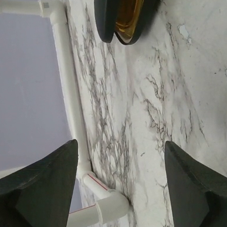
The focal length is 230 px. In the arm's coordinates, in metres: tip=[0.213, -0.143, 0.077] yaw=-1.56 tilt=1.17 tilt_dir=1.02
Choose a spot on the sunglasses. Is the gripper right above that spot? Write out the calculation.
Sunglasses: at (131, 2)
Spot straight below the gripper: (201, 127)
Error right in the picture ≈ -0.065 m
Error up in the picture ≈ 0.092 m
Picture right, in the arm's axes = (cos(yaw), sin(yaw)) = (cos(-1.56), sin(-1.56)) = (0.011, -1.000)
Picture up, in the arm's axes = (-sin(yaw), cos(yaw)) = (1.000, 0.011)
Move = error right × picture right + error up × picture up = -0.065 × (0.011, -1.000) + 0.092 × (1.000, 0.011) = (0.091, 0.066) m
Goal = tip + move = (0.213, -0.143) + (0.091, 0.066) = (0.304, -0.077) m
Distance to move = √(0.091² + 0.066²) = 0.112 m
Lined up (within 0.02 m)? 0.112 ≥ 0.02, so no
